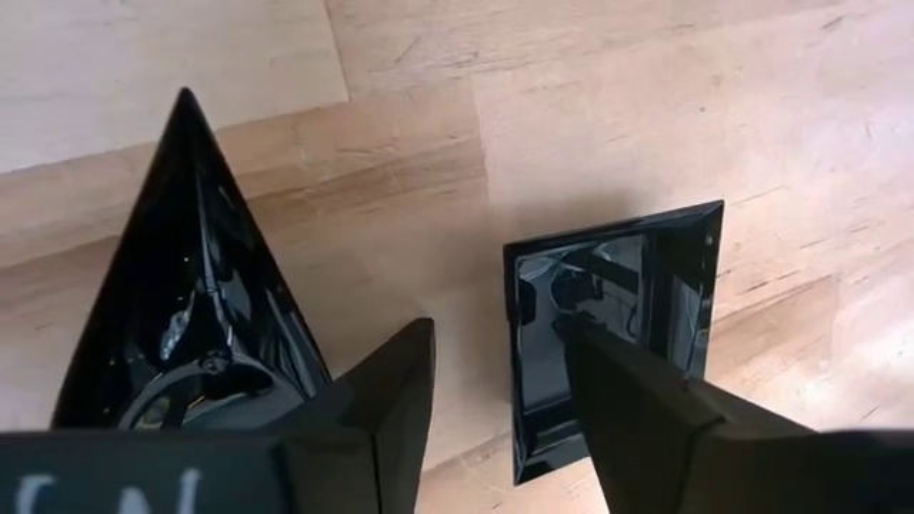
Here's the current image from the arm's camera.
(1) quick check: the small square plate seen at <623, 273> left or right of the tool tip
Solution: Right.
